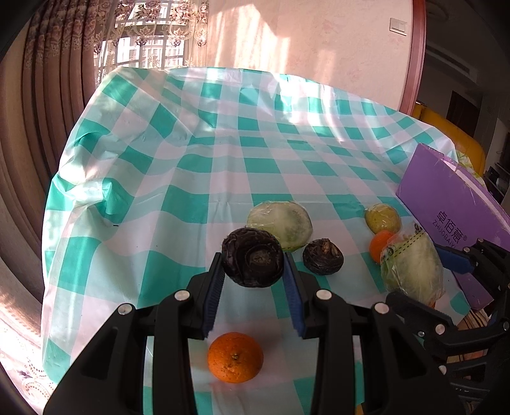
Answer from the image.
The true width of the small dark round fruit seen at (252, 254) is 4 centimeters.
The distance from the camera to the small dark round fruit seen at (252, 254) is 11 centimeters.
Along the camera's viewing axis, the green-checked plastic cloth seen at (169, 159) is 32 centimeters out.
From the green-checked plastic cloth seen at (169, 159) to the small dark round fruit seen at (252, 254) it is 28 centimeters.
